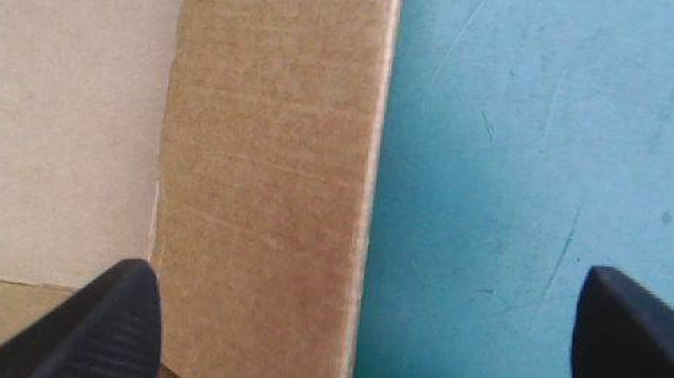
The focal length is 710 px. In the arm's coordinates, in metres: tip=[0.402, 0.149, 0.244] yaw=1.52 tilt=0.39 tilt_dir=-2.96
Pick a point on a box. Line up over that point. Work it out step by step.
Box: pixel (147, 35)
Going straight down, the gripper lands at: (397, 213)
Offset right in the picture ~ -0.102 m
Offset up in the picture ~ 0.070 m
Picture right, in the arm's axes = (cos(yaw), sin(yaw)) = (cos(1.52), sin(1.52)) = (0.051, 0.999)
Picture up, in the arm's axes = (-sin(yaw), cos(yaw)) = (-0.999, 0.051)
Move = offset right * picture right + offset up * picture up = -0.102 * (0.051, 0.999) + 0.070 * (-0.999, 0.051) = (-0.075, -0.098) m
Target = tip + move = (0.402, 0.149) + (-0.075, -0.098) = (0.327, 0.051) m
Distance to move = sqrt((-0.075)**2 + (-0.098)**2) = 0.123 m
Lined up before the move (within 0.02 m)? 0.123 >= 0.02, so no
